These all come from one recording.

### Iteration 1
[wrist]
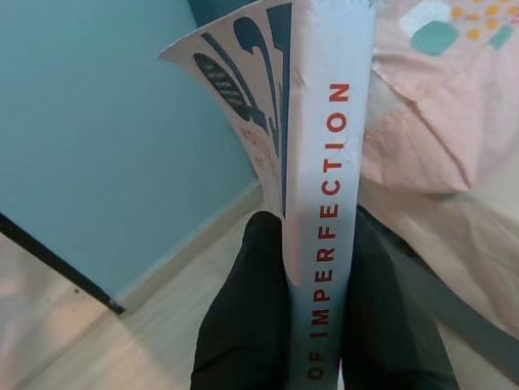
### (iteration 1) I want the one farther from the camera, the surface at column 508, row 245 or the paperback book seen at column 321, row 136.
surface at column 508, row 245

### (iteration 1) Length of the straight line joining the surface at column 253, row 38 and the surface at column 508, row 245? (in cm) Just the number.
52.0


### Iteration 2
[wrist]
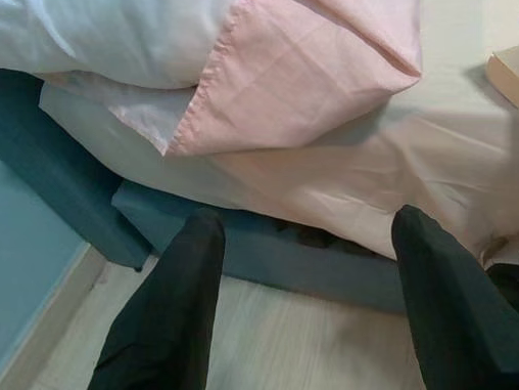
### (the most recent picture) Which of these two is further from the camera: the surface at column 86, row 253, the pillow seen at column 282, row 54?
surface at column 86, row 253

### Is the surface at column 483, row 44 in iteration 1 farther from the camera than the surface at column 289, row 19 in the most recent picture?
Yes.

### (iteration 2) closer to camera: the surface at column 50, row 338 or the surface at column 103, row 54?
surface at column 103, row 54

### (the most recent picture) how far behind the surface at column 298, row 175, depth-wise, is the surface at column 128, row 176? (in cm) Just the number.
15.4

